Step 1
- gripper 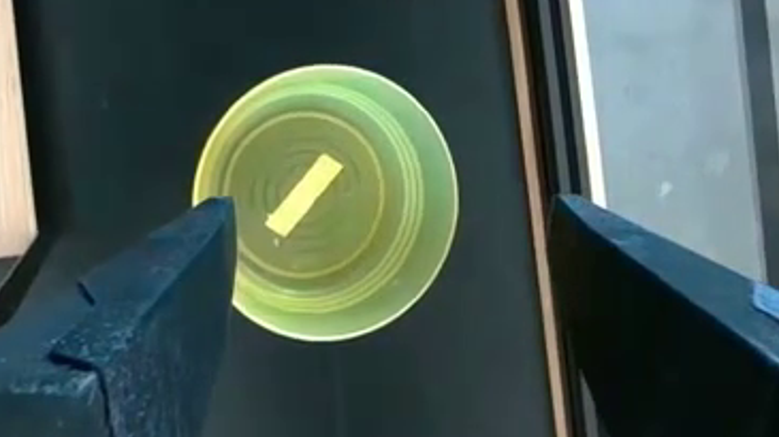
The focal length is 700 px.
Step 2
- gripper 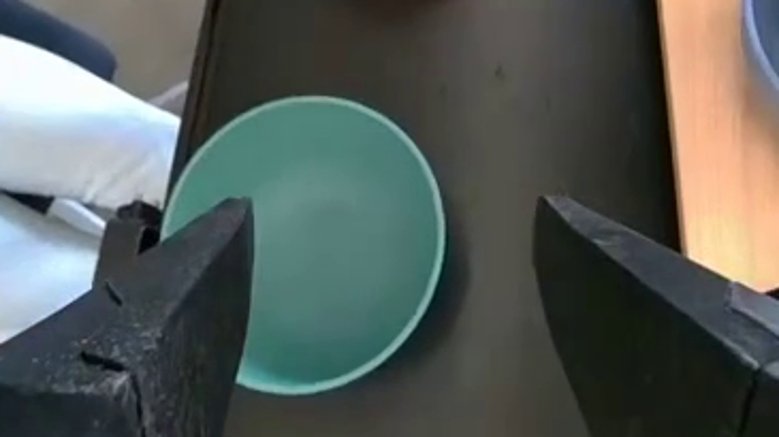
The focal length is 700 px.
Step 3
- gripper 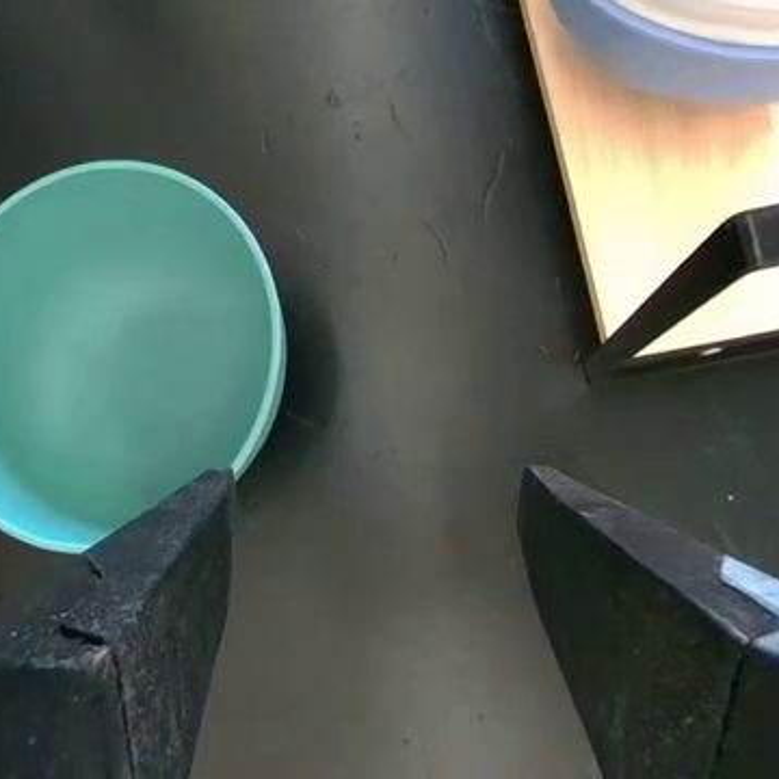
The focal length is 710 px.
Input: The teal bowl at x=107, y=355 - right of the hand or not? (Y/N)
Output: N.
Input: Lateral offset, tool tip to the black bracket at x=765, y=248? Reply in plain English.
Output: Taken left-right from the claw, the black bracket at x=765, y=248 is located 64 millimeters to the right.
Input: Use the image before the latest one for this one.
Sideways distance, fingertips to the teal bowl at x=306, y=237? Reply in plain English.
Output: The TCP must translate sideways to align with the teal bowl at x=306, y=237, by 33 millimeters to the left.
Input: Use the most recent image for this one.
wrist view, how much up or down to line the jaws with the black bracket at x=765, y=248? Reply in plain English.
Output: According to the wrist camera, the black bracket at x=765, y=248 sits relative to the claw's center line at 37 millimeters up.
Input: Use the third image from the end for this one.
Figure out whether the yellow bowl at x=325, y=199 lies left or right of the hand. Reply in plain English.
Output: For alignment with the yellow bowl at x=325, y=199, the direction of travel is left.
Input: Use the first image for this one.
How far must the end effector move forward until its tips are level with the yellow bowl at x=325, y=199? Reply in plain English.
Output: Moving straight along its axis, the tool tip reaches the level of the yellow bowl at x=325, y=199 after 208 millimeters.
